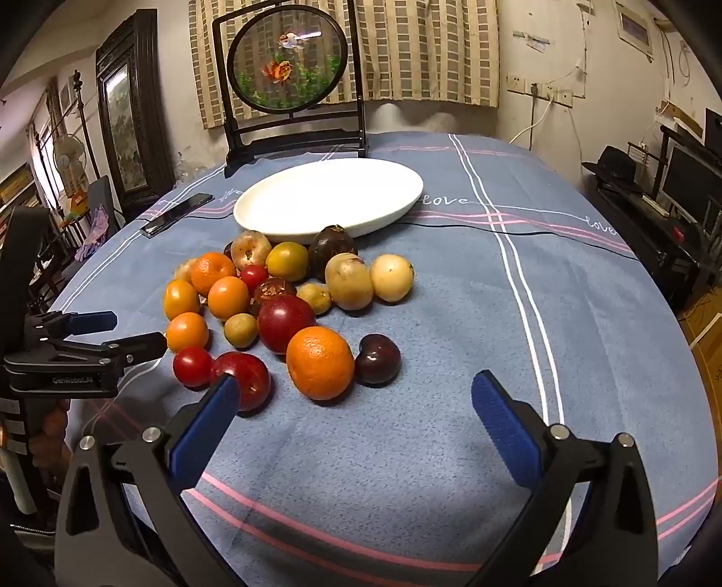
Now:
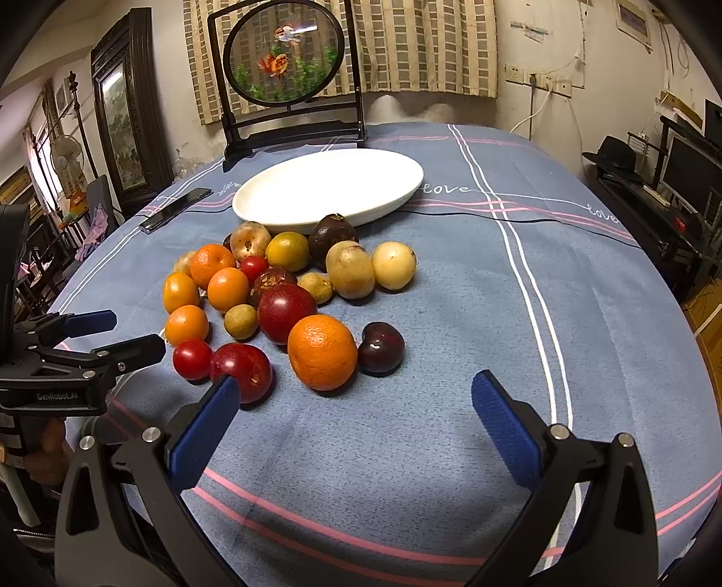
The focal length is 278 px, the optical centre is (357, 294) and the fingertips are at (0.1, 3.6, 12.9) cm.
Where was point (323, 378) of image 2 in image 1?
[321, 388]
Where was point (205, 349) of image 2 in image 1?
[204, 357]
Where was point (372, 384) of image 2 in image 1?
[368, 395]
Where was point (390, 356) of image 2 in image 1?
[386, 367]
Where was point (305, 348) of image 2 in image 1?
[304, 360]
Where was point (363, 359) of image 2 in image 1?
[359, 371]
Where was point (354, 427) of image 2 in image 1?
[350, 436]
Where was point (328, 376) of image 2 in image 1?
[325, 387]
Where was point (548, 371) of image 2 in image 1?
[541, 384]
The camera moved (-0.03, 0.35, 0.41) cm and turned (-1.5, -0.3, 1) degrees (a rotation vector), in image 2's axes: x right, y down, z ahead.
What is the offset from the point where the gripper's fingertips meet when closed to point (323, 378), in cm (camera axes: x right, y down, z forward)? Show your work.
Match in image 1: (321, 388)
Lens distortion: small
Without the rotation = (321, 388) rotated by (1.5, 0.3, -1) degrees = (324, 380)
Shift in y = 380 - 378 = 2 px, too small to triangulate
Depth by eye ≈ 14.4 cm
Right of the camera ≈ -1.8 cm
Down from the camera ≈ 4.5 cm
From the fingertips = (right, down, depth) - fingertips = (-1.8, 4.5, 14.4) - (0.1, 3.6, 12.9) = (-1.9, 0.9, 1.5) cm
Is that point where the fingertips would close? maybe
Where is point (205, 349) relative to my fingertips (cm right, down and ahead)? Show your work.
Match in image 1: (204, 357)
Lens distortion: too large to triangulate
Depth by eye ≈ 17.2 cm
Right of the camera ≈ -10.7 cm
Down from the camera ≈ 3.9 cm
From the fingertips = (right, down, depth) - fingertips = (-10.7, 3.9, 17.2) - (0.1, 3.6, 12.9) = (-10.8, 0.3, 4.3) cm
Is that point where the fingertips would close? no
